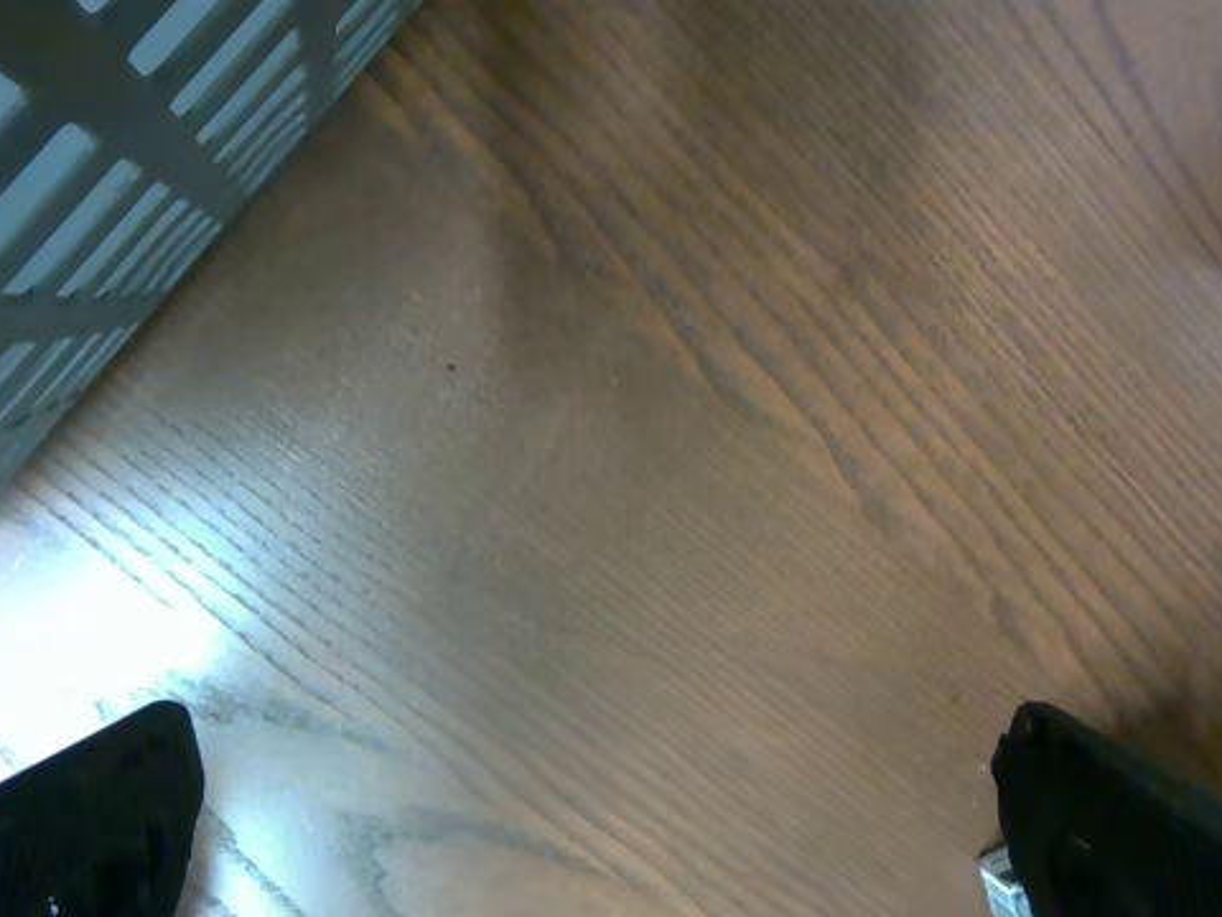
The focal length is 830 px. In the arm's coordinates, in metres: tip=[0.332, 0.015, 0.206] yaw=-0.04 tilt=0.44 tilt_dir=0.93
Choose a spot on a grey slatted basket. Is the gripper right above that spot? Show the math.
Grey slatted basket: pixel (29, 143)
Going straight down, the gripper lands at: (438, 495)
Gap right in the picture ~ -0.067 m
Gap up in the picture ~ 0.074 m
Picture right, in the arm's axes = (cos(yaw), sin(yaw)) = (cos(-0.04), sin(-0.04)) = (0.999, -0.040)
Picture up, in the arm's axes = (-sin(yaw), cos(yaw)) = (0.040, 0.999)
Move = gap right * picture right + gap up * picture up = -0.067 * (0.999, -0.040) + 0.074 * (0.040, 0.999) = (-0.064, 0.077) m
New position = tip + move = (0.332, 0.015) + (-0.064, 0.077) = (0.268, 0.092) m
Length of the move = sqrt((-0.064)**2 + 0.077**2) = 0.100 m
Lined up (within 0.02 m)? 0.100 >= 0.02, so no
